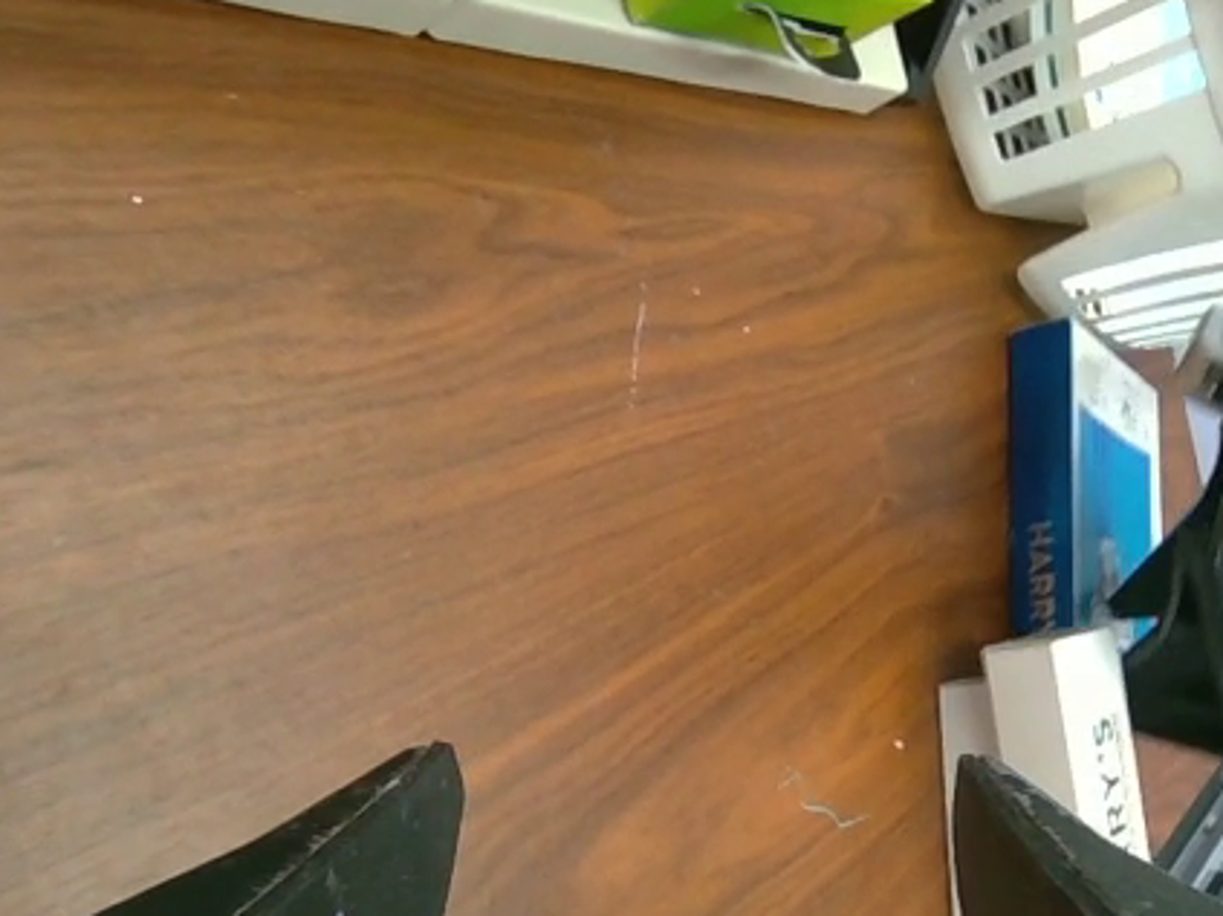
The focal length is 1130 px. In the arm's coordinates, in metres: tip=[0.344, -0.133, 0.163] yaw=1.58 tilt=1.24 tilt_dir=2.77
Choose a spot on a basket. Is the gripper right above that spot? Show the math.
Basket: at (1181, 62)
Where the gripper would land: (207, 804)
Error right in the image: about 0.305 m
Error up in the image: about 0.307 m
Image right, in the arm's axes = (cos(yaw), sin(yaw)) = (cos(1.58), sin(1.58)) = (-0.009, 1.000)
Image up, in the arm's axes = (-sin(yaw), cos(yaw)) = (-1.000, -0.009)
Move = error right * image right + error up * image up = 0.305 * (-0.009, 1.000) + 0.307 * (-1.000, -0.009) = (-0.310, 0.302) m
Goal = tip + move = (0.344, -0.133) + (-0.310, 0.302) = (0.034, 0.169) m
Distance to move = sqrt((-0.310)^2 + 0.302^2) = 0.433 m
Lined up (within 0.02 m)? 0.433 >= 0.02, so no
